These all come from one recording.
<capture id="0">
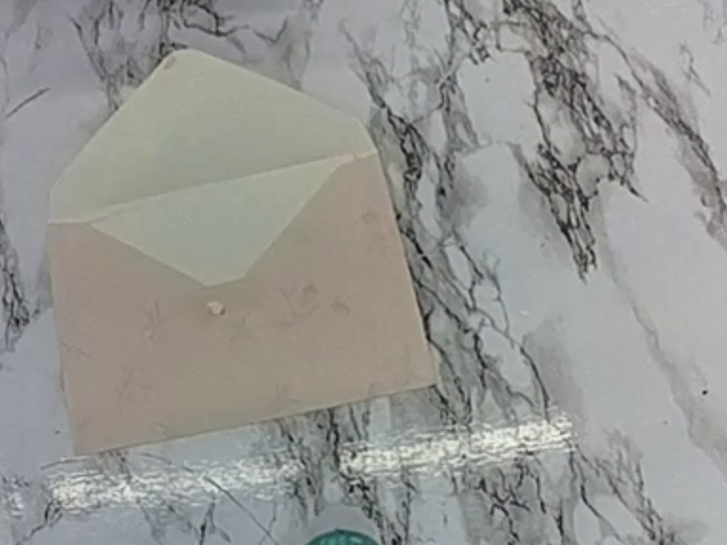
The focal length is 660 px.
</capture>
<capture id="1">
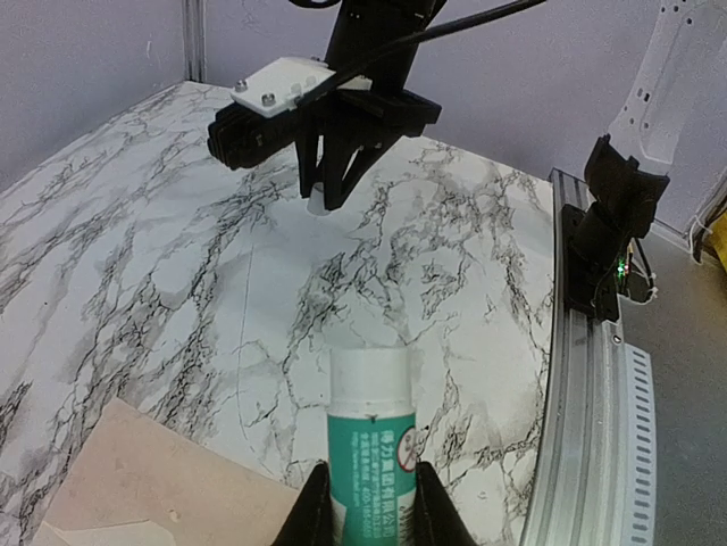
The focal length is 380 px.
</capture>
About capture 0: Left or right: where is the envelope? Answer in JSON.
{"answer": "left"}
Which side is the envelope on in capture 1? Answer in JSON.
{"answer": "left"}
